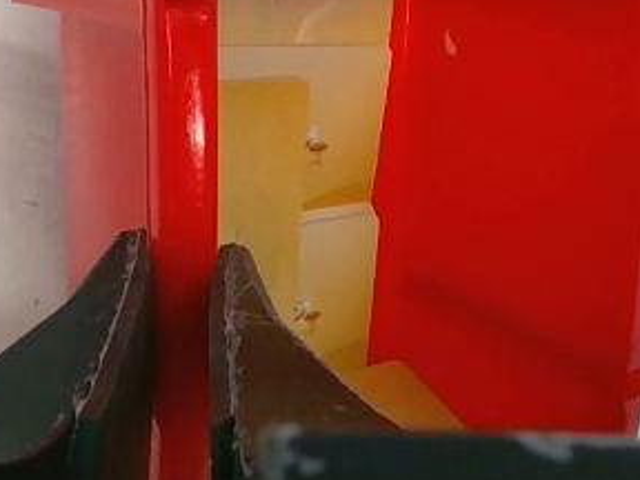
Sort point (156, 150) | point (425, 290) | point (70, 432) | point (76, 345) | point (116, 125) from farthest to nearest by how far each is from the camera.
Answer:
point (425, 290)
point (116, 125)
point (156, 150)
point (76, 345)
point (70, 432)

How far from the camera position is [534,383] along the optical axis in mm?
226

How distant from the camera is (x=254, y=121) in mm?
210

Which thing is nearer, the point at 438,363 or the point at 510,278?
the point at 510,278

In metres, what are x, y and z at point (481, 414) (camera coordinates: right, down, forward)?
(0.041, 0.045, 0.239)

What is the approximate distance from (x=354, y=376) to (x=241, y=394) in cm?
16.9

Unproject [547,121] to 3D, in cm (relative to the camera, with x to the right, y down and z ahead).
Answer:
(5.3, -2.8, 21.0)

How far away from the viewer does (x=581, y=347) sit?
21.4 centimetres

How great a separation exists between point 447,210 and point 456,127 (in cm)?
2.2

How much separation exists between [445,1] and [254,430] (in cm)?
17.4

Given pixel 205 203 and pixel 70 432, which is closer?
pixel 70 432

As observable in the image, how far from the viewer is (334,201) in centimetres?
23.6

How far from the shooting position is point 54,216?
0.23 m

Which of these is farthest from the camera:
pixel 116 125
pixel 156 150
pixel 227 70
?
pixel 227 70

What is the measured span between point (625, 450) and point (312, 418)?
46 millimetres

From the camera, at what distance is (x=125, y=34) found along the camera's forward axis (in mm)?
143

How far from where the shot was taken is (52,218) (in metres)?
0.23

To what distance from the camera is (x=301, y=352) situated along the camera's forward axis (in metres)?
0.10

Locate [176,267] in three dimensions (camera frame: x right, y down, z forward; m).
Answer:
(-0.022, 0.004, 0.130)

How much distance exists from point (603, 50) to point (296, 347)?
128 mm

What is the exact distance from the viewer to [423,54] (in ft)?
0.76

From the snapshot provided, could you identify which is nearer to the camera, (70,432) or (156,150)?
(70,432)

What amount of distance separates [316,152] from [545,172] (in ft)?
0.18
